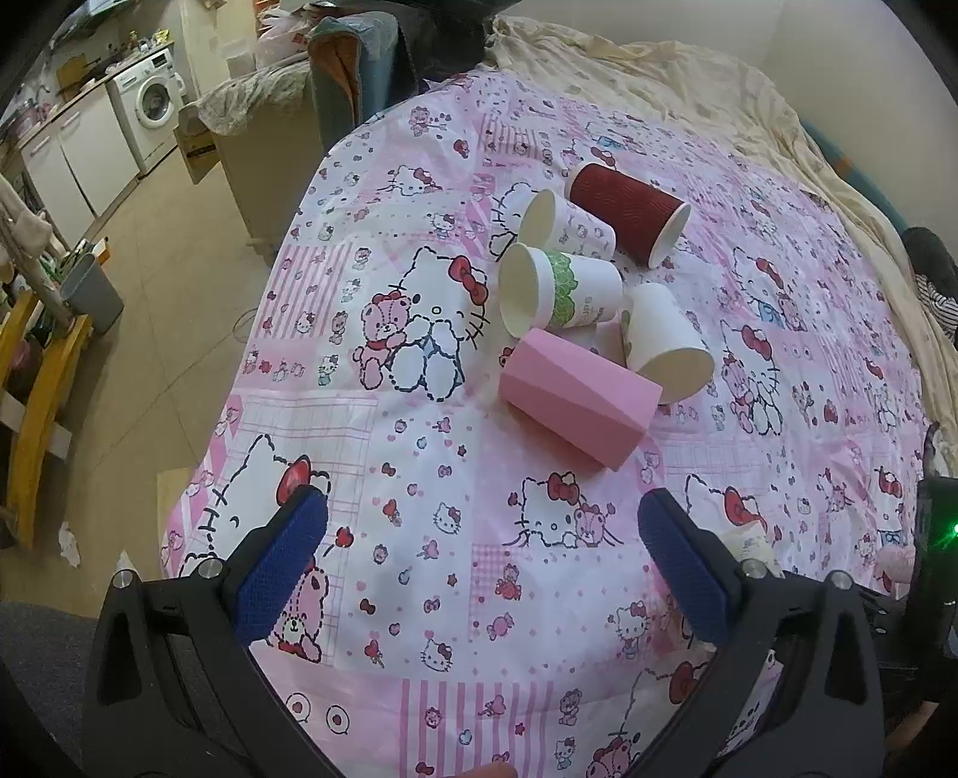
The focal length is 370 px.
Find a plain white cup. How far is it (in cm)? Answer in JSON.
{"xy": [662, 342], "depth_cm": 23.3}
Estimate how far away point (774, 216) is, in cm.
48.3
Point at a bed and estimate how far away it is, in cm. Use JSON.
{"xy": [419, 587], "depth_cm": 18.0}
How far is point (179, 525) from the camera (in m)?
0.170
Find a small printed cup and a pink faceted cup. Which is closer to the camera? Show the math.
Small printed cup: at (566, 227), depth ≈ 27.9 cm
Pink faceted cup: at (576, 403), depth ≈ 21.4 cm
Depths: 21.4 < 27.9
Closer: pink faceted cup
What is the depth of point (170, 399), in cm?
71.7
